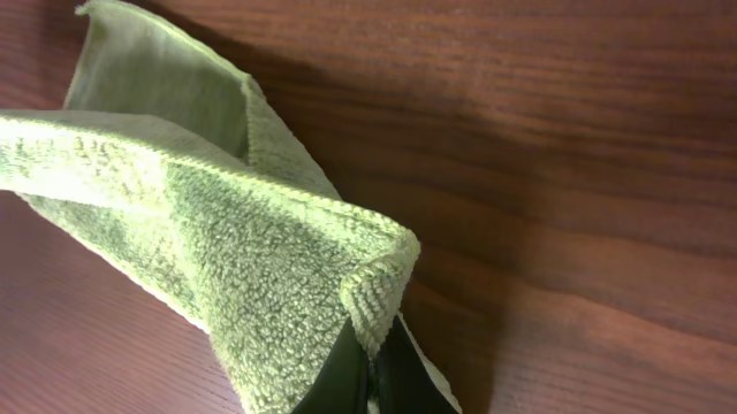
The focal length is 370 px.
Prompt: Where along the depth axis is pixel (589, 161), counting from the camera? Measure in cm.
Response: 14.4 cm.

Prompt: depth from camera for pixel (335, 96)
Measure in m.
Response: 0.177 m.

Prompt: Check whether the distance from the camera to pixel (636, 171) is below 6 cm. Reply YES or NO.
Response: NO.

